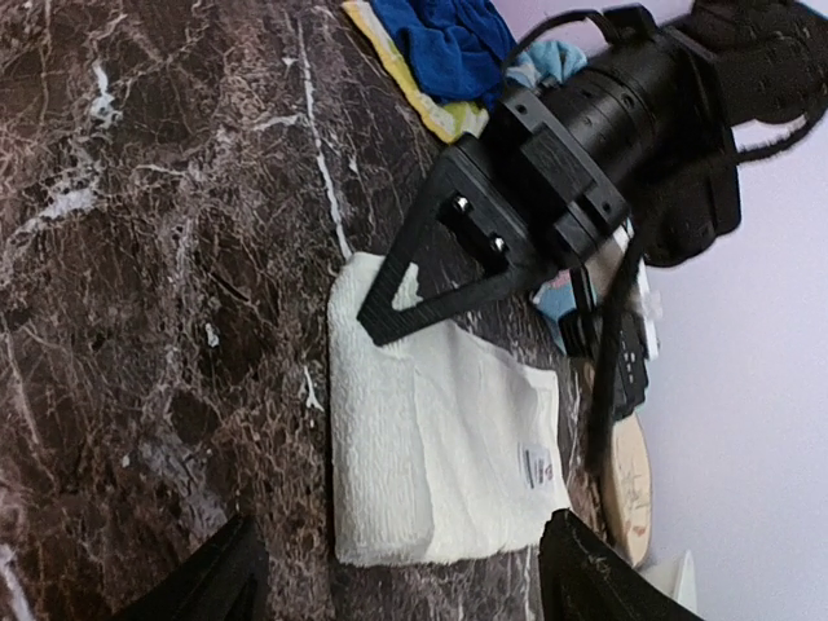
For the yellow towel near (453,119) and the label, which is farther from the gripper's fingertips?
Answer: The yellow towel
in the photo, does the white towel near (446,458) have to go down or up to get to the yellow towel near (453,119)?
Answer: Up
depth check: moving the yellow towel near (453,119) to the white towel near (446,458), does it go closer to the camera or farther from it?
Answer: Closer
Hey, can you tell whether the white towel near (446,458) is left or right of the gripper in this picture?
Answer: Right
